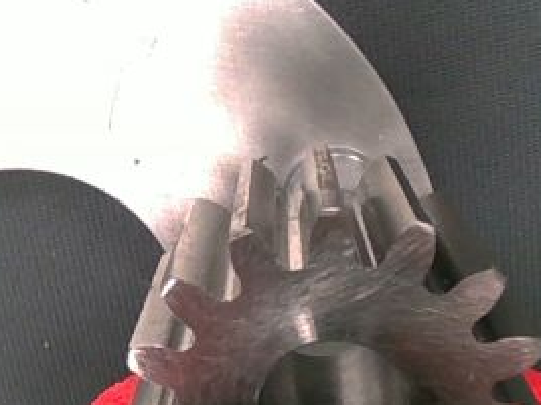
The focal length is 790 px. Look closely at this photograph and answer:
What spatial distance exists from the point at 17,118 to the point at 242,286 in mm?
63

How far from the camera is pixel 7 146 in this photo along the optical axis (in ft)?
0.395

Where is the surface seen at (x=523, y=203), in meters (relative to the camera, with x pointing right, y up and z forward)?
(0.042, 0.000, 0.131)

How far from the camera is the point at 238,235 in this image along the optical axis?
0.072 metres

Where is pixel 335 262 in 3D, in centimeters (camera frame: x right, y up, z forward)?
(0.6, -0.5, 7.1)

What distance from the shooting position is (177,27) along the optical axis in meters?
0.116

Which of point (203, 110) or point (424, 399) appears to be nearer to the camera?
point (424, 399)

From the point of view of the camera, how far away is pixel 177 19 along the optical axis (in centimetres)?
11.5

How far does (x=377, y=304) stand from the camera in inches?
2.84

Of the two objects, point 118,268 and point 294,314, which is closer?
point 294,314

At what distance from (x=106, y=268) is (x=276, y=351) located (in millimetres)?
67

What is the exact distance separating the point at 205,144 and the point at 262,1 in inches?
0.91

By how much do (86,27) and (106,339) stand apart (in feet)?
0.179

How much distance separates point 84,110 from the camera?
0.119 m

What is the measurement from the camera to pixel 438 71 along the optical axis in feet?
0.408

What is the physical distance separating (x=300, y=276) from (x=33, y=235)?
0.074m

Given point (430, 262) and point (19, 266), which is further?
point (19, 266)

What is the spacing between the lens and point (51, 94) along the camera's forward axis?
0.118 meters

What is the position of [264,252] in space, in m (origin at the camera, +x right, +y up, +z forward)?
(-0.001, -0.004, 0.071)

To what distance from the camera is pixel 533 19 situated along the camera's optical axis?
12.3cm

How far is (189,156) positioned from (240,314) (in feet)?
0.173
